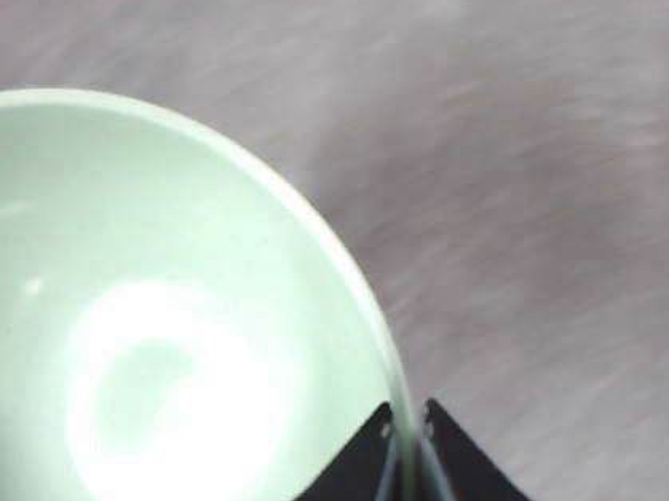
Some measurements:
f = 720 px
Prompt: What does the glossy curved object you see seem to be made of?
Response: Smooth plastic or glazed ceramic

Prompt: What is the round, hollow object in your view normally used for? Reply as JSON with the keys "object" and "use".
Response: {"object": "bowl", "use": "holding or serving food"}

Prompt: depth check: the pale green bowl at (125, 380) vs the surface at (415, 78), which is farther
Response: the surface at (415, 78)

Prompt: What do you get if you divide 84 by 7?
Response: 12

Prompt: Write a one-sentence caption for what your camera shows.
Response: A shiny pale green bowl is held at its rim by a dark gripper above a blurry greyish surface.

